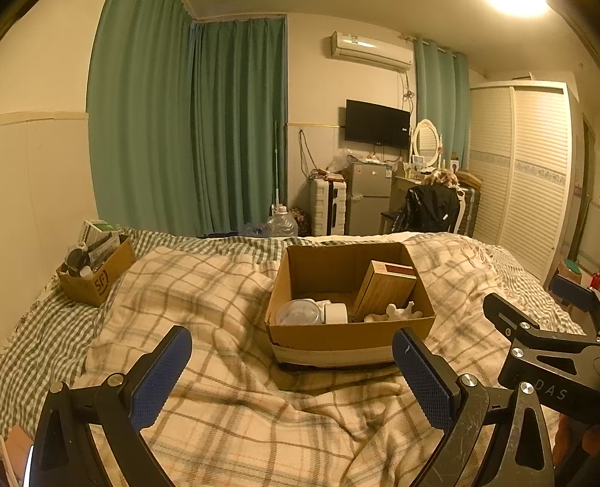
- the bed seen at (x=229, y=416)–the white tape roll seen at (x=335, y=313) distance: 0.195 m
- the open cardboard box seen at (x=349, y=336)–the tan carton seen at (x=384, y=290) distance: 0.108 m
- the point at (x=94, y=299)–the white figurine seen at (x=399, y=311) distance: 0.641 m
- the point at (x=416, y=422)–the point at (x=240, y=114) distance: 2.566 m
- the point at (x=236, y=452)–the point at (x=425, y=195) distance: 1.650 m
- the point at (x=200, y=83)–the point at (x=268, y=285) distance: 2.391 m
